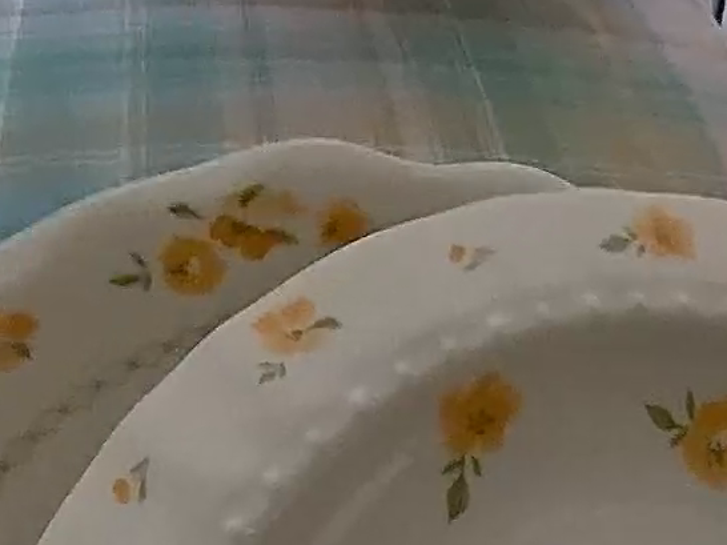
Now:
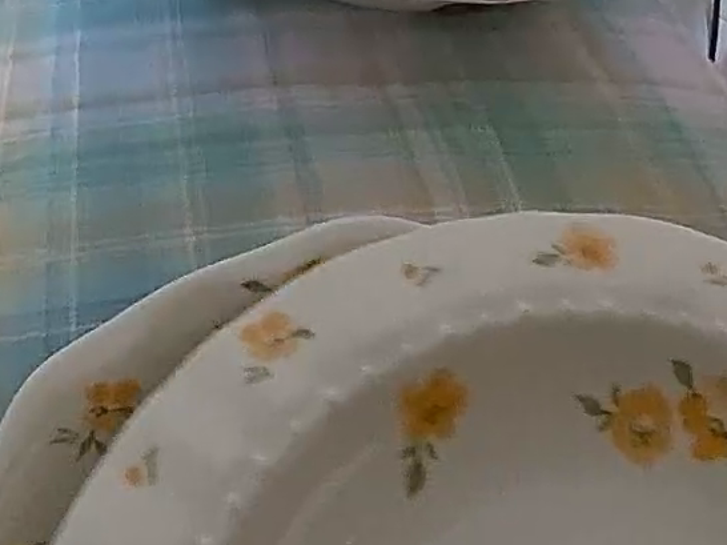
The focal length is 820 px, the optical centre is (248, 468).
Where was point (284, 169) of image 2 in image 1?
[238, 90]
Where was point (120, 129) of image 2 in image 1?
[63, 39]
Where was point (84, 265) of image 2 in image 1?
[3, 182]
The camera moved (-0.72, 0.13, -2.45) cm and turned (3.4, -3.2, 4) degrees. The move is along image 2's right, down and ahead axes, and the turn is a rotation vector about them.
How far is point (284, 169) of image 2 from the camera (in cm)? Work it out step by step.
In image 1: (238, 90)
Lens distortion: too large to triangulate
Depth ~ 21.0 cm
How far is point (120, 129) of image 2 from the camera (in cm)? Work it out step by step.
In image 1: (63, 39)
Lens distortion: too large to triangulate
Depth ~ 21.8 cm
